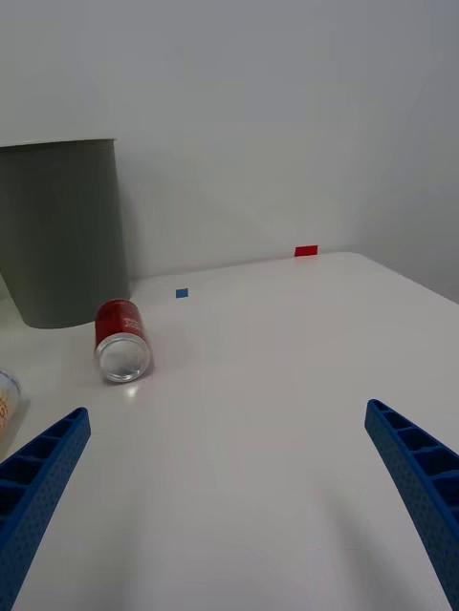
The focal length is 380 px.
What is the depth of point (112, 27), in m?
0.52
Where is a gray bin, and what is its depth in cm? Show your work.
Location: (61, 240)
Edge pixels: (52, 142), (69, 326)
Span in pixels = √((69 − 52)² + (326 − 142)²) = 185 px
Real span ≈ 23.3 cm
Depth = focal length × real span / span in pixels = 380 × 23.3 / 185 = 47.9 cm
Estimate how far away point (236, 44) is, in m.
0.56
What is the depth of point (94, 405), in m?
0.34
